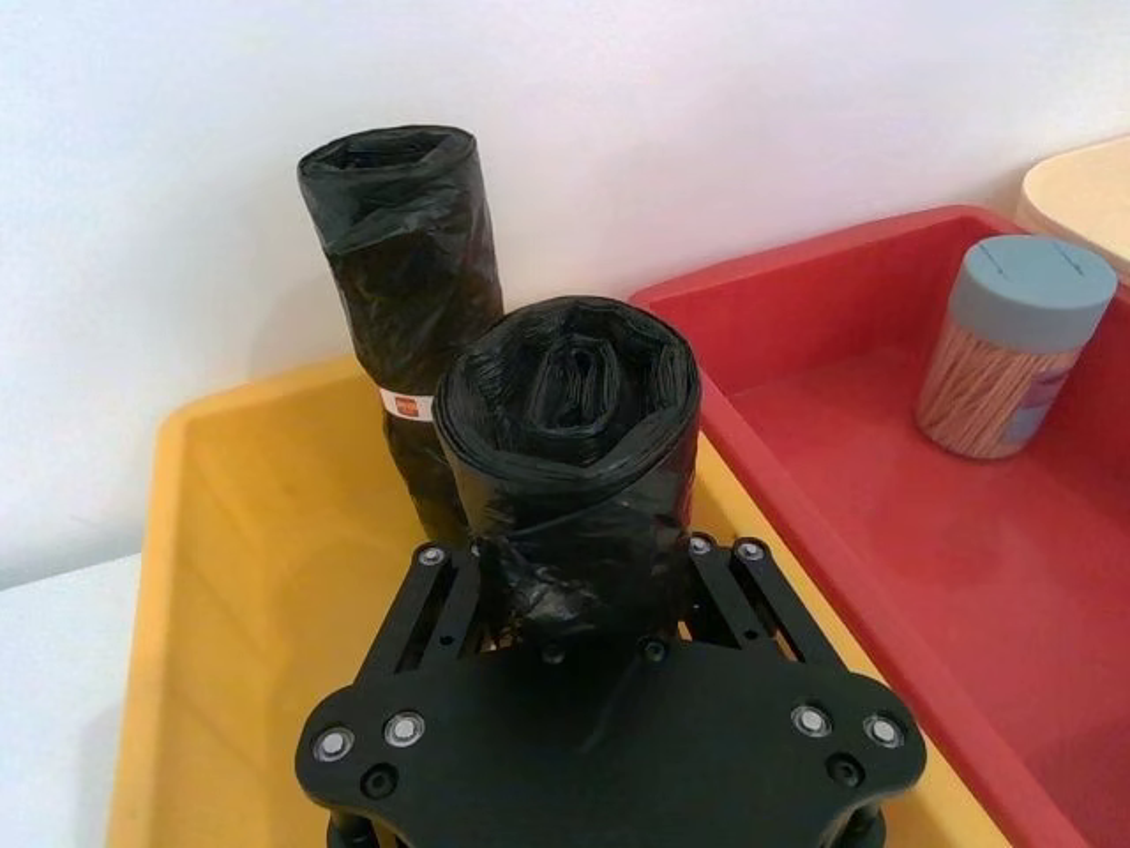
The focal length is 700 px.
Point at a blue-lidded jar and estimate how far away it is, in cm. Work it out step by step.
Position in the image: (1009, 343)
Endpoints: (966, 457), (1053, 238)
Span in the image = √((1053 - 966)² + (457 - 238)²) = 236 px
Real span ≈ 9.2 cm
Depth = focal length × real span / span in the image = 700 × 9.2 / 236 = 27.3 cm
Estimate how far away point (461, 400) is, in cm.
12.8
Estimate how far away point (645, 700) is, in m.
0.11
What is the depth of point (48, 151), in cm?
20.7
